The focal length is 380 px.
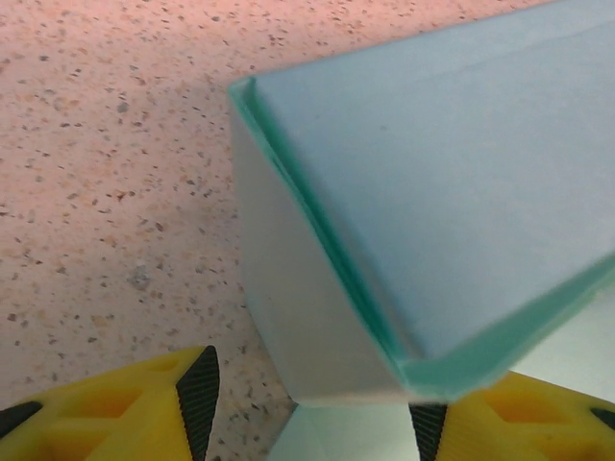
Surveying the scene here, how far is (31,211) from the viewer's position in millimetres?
132

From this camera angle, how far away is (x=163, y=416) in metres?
0.062

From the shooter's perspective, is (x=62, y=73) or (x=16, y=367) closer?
(x=16, y=367)

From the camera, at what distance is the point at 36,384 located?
0.382 feet

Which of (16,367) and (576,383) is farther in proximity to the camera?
(576,383)

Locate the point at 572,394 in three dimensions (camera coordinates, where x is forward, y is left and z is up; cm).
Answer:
(6.6, -4.7, -2.9)

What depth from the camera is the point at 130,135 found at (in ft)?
0.486

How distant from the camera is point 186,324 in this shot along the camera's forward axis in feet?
0.425

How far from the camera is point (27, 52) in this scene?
5.98 inches

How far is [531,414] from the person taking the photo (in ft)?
0.216

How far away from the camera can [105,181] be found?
0.461 feet

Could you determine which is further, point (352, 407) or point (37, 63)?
point (37, 63)

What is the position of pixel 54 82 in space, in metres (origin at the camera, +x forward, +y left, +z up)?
(0.150, 0.102, 0.060)

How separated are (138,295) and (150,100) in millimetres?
81

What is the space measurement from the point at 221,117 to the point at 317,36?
6.7cm

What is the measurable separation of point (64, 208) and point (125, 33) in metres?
0.084
